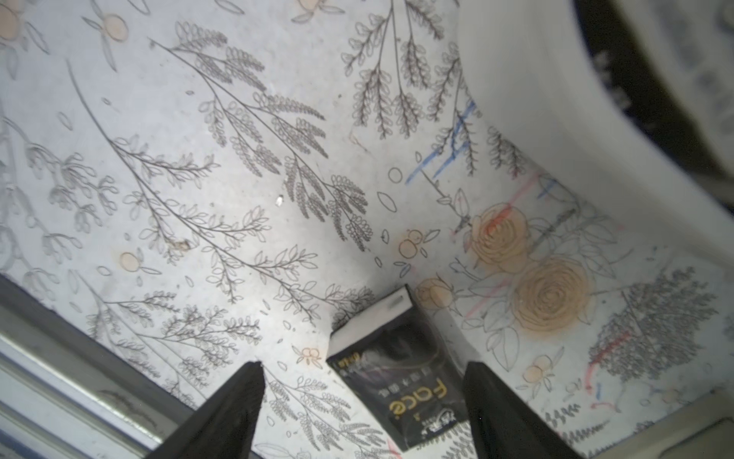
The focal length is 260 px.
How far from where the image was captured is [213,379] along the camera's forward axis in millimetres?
139

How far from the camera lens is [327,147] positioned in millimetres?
107

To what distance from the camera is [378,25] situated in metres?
0.096

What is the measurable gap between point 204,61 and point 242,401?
0.114 metres

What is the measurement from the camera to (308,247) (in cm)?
11.9

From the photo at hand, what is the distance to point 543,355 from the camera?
0.444 feet

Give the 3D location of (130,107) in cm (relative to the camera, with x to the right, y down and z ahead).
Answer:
(-9.4, -4.6, 10.3)

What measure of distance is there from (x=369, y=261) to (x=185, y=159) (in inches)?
3.51

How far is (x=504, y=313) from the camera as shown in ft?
0.422

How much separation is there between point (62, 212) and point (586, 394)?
10.86 inches

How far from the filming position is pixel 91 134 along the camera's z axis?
0.106m

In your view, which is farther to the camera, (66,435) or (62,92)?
(66,435)

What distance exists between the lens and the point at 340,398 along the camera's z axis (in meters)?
0.143

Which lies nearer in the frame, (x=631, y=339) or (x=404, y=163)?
(x=404, y=163)

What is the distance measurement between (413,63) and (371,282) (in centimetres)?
8.8

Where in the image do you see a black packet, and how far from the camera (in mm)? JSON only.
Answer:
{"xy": [400, 373], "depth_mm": 110}

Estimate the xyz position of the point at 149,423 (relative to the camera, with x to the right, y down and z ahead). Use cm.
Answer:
(-12.2, 10.4, 14.7)

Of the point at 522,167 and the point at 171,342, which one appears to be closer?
the point at 522,167
